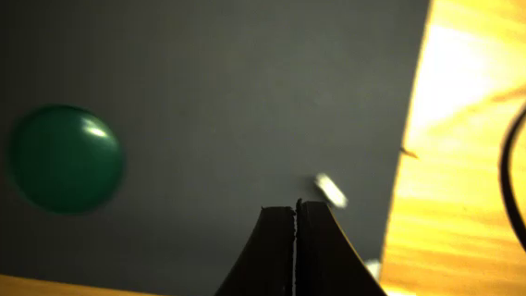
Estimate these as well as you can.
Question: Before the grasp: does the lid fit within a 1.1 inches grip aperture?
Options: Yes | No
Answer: No

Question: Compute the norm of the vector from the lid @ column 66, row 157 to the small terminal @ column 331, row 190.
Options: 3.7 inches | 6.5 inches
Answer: 6.5 inches

